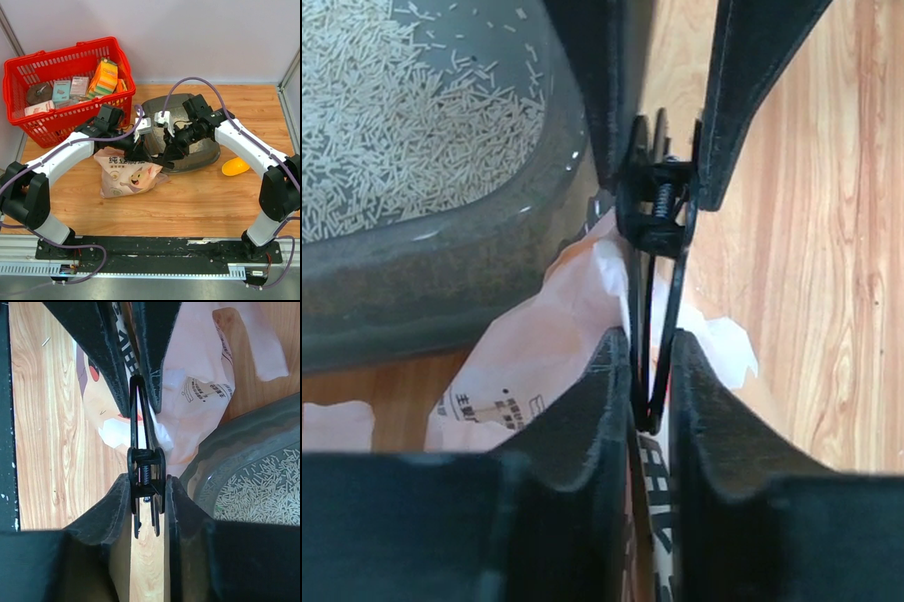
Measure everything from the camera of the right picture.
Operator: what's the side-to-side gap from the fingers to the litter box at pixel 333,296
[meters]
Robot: Probably 0.099 m to the left.
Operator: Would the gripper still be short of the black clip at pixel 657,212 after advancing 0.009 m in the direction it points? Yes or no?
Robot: Yes.
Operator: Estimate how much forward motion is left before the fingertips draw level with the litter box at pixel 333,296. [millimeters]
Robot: 30 mm from the fingertips.
